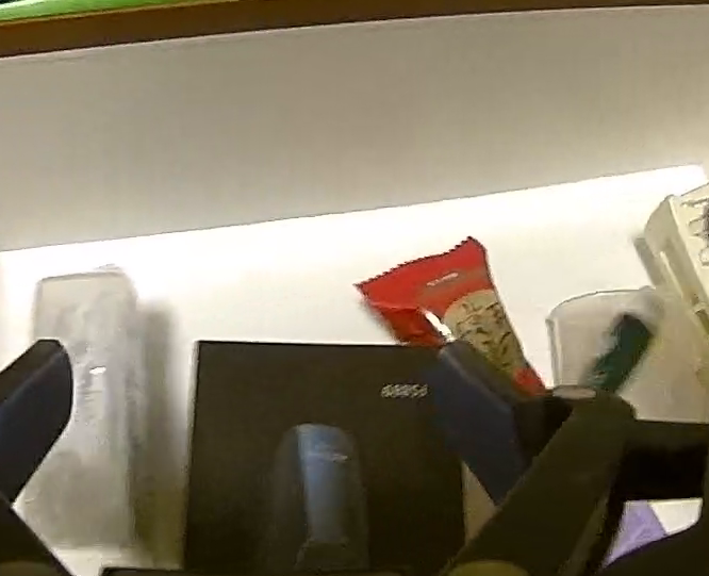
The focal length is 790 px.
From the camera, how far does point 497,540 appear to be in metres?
0.074

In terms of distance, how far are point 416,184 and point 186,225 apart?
0.293ft

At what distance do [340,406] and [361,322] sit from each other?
0.067 m

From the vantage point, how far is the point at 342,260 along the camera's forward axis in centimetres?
30.3

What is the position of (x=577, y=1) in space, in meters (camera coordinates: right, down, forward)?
(0.073, -0.088, 0.234)

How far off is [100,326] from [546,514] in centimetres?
17.3

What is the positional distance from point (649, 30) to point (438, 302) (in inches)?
4.70

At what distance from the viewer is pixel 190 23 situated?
0.208 metres

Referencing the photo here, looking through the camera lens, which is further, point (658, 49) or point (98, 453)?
point (658, 49)

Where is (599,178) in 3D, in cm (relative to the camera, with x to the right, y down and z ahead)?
(10.8, -4.5, 33.5)

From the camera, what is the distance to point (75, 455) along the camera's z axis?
206 millimetres

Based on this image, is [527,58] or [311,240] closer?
[527,58]

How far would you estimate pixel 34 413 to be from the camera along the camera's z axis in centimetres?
12.4

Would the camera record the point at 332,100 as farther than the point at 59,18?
Yes

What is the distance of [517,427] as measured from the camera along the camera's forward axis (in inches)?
4.65

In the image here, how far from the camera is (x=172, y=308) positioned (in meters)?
0.285

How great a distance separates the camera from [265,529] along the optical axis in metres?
0.209

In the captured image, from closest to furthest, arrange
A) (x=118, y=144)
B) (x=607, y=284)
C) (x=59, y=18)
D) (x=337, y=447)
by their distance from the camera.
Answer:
(x=59, y=18) → (x=337, y=447) → (x=118, y=144) → (x=607, y=284)

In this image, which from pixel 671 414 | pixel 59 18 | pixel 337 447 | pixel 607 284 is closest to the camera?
pixel 59 18

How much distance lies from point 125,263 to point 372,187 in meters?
0.097

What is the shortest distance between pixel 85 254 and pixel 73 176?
0.044 m

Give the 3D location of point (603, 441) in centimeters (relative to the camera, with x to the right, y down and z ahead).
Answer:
(3.1, 2.0, 9.5)

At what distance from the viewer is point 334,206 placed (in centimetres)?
30.5
